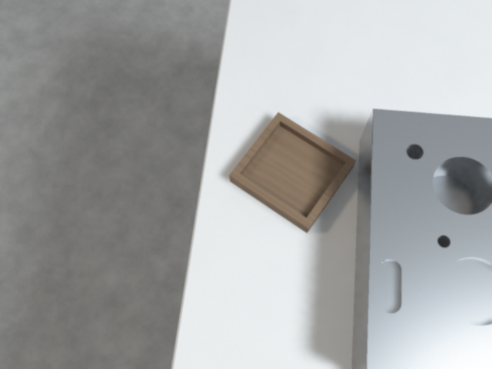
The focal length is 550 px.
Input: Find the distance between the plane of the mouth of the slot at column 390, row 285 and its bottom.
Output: 0.6 centimeters
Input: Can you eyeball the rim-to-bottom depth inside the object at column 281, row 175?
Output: 1.0 centimeters
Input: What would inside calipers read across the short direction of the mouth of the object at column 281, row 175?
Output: 6.2 centimeters
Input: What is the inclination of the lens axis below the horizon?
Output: 70°
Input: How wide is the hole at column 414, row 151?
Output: 1.3 centimeters
